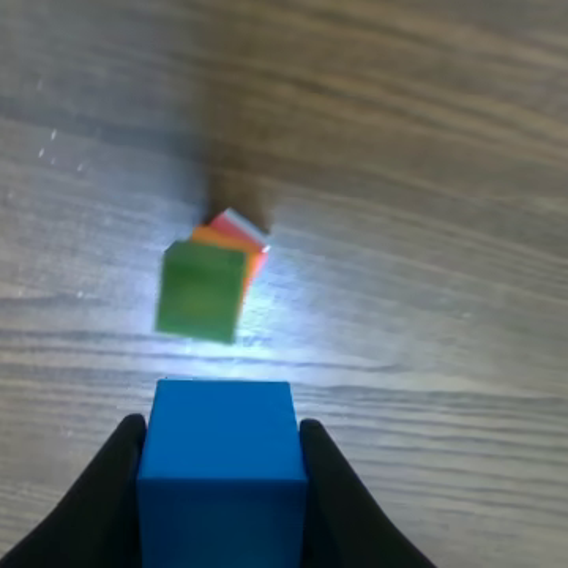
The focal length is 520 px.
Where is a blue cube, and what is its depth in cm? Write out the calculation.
Pixel: (223, 480)
Edges: (139, 473), (305, 473)
Size in pixels = 305 - 139 = 166 px
Real size ≈ 2.5 cm
Distance from the camera = focal length × real size / size in pixels = 520 × 2.5 / 166 = 7.8 cm
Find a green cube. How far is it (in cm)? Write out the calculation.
Pixel: (202, 267)
Edges: (193, 336), (208, 246)
Size in pixels = √((208 - 193)² + (336 - 246)²) = 91 px
Real size ≈ 2.9 cm
Distance from the camera = focal length × real size / size in pixels = 520 × 2.9 / 91 = 16.6 cm
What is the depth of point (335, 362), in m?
0.270
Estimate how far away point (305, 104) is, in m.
0.239
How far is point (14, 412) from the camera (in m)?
0.292
